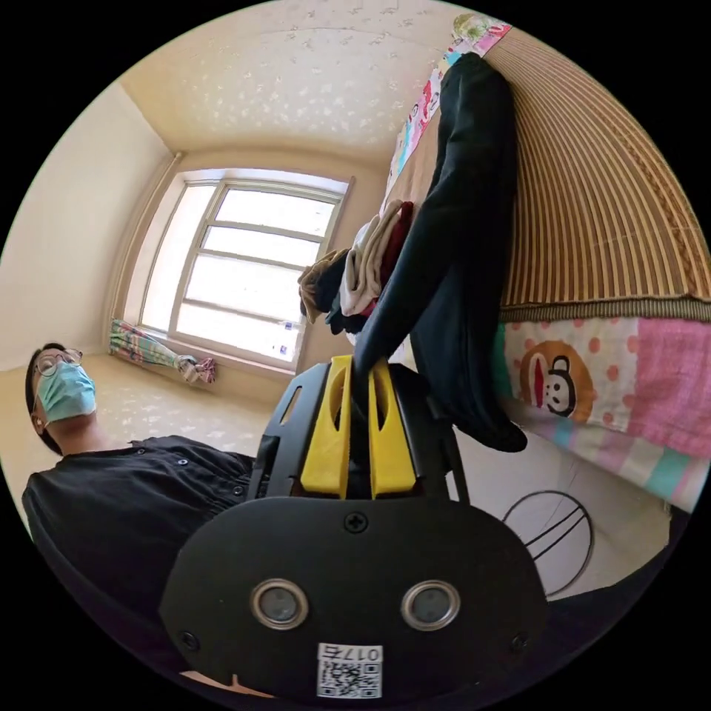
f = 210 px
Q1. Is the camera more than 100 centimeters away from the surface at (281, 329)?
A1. Yep.

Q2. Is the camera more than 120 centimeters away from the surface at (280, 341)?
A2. Yep.

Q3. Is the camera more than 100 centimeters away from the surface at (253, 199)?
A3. Yep.

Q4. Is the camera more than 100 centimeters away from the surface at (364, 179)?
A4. Yep.

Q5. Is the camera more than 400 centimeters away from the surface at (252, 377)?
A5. Nope.

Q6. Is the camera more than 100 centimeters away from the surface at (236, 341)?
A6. Yep.

